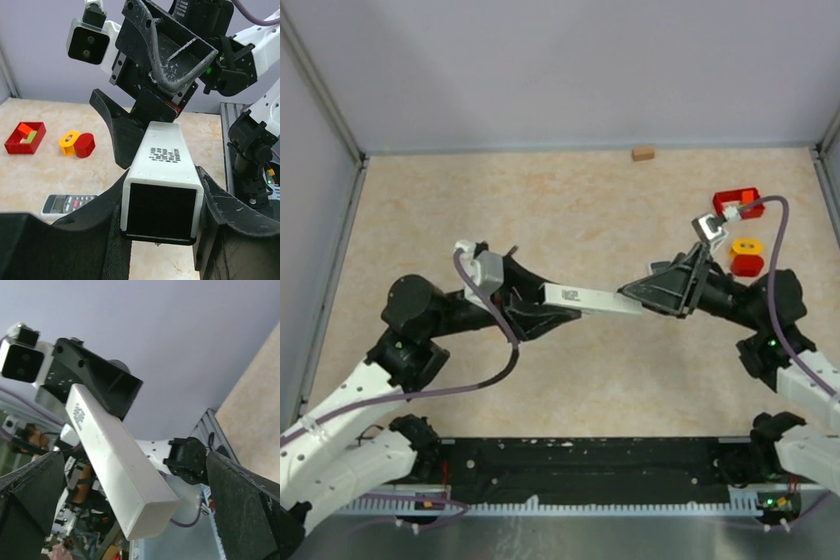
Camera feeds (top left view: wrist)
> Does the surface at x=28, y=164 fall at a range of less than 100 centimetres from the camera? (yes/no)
Yes.
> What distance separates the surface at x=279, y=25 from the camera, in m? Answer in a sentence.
Measured from the camera, the surface at x=279, y=25 is 0.343 metres away.
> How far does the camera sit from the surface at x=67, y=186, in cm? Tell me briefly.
The surface at x=67, y=186 is at a depth of 57.3 centimetres.
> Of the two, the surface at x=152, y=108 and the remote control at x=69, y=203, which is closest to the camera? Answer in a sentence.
Depth-wise, of the surface at x=152, y=108 and the remote control at x=69, y=203, the nearer is the surface at x=152, y=108.
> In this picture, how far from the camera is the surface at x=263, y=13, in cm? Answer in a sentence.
In camera coordinates, the surface at x=263, y=13 has a depth of 61.0 centimetres.
